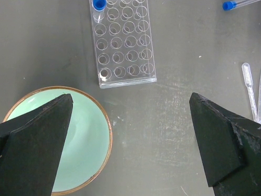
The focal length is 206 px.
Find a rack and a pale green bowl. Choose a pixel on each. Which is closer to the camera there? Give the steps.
Rack: pixel (122, 33), depth ≈ 29.7 cm
Pale green bowl: pixel (83, 143), depth ≈ 27.0 cm
Compare the depths: 27.0 < 29.7
Answer: pale green bowl
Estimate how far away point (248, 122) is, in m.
0.091
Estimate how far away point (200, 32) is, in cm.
32.2
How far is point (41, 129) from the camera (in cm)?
10.1
